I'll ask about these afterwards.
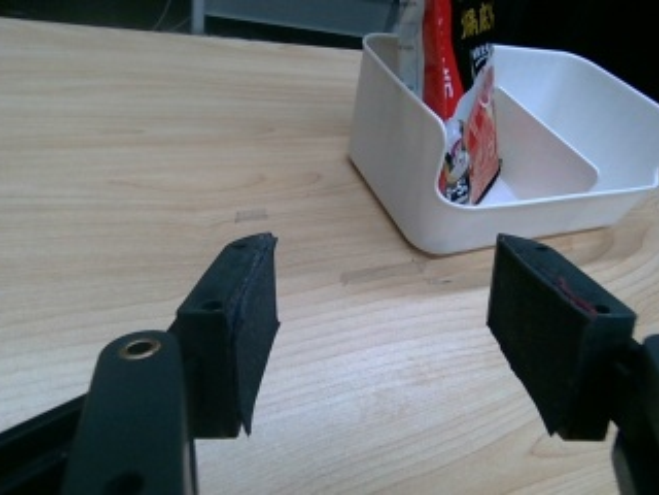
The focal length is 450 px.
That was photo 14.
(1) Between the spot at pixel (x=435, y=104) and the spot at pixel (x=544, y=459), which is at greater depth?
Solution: The spot at pixel (x=435, y=104)
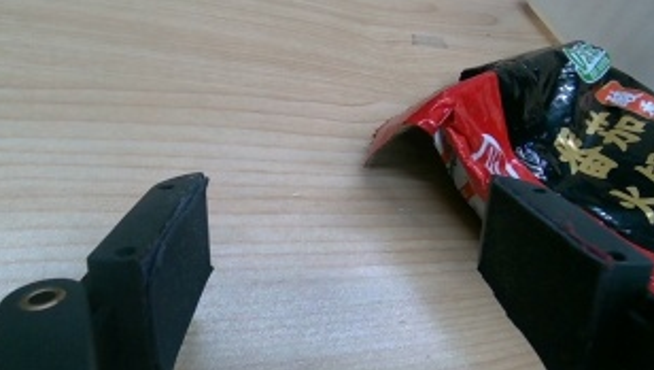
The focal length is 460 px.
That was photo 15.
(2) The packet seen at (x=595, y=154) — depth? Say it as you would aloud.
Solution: One hundred eighty-seven millimetres
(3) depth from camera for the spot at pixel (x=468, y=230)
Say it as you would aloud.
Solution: One hundred sixty-three millimetres
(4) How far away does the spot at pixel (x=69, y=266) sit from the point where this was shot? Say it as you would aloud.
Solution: One hundred thirteen millimetres
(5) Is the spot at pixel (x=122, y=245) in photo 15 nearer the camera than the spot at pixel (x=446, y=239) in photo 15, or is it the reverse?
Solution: The spot at pixel (x=122, y=245) in photo 15
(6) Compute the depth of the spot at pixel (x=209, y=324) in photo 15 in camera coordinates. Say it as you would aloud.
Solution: One hundred fifteen millimetres
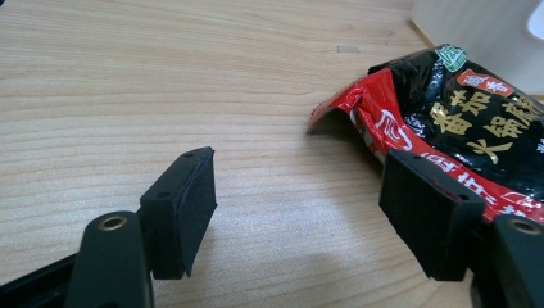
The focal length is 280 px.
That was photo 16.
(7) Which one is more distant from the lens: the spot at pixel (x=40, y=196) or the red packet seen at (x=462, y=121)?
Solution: The red packet seen at (x=462, y=121)
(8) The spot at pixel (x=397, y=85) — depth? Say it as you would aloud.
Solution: One hundred fifty-nine millimetres
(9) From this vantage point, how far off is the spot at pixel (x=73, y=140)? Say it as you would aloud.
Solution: One hundred twenty-four millimetres
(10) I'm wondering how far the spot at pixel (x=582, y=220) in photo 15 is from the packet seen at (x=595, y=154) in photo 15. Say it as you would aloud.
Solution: One hundred twenty-three millimetres
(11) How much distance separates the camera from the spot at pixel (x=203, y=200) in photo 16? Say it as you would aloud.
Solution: Eighty-five millimetres
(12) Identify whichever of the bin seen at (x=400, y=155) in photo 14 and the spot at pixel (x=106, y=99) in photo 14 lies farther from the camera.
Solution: The spot at pixel (x=106, y=99) in photo 14
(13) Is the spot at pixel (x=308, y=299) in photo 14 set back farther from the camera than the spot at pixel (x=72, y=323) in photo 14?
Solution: Yes
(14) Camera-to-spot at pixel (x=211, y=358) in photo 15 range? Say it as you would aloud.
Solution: One hundred nine millimetres
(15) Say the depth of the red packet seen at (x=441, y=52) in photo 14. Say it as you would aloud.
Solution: Two hundred fifty millimetres
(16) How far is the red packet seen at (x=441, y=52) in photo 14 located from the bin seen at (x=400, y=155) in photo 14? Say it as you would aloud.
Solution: Sixty-three millimetres
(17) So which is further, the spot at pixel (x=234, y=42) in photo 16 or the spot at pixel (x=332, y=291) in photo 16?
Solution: The spot at pixel (x=234, y=42) in photo 16
